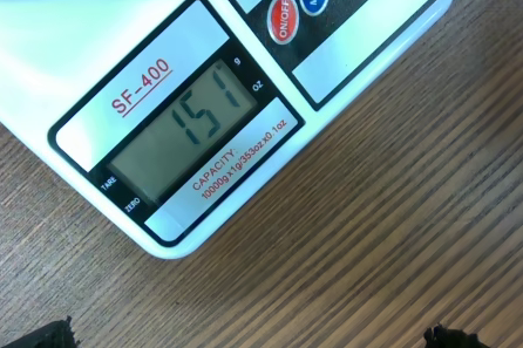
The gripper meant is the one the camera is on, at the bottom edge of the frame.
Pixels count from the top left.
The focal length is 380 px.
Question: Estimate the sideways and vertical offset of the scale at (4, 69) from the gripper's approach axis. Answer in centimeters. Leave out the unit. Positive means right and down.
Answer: [-7.7, -6.0]

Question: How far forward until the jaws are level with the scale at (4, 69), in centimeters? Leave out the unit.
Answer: 5.0

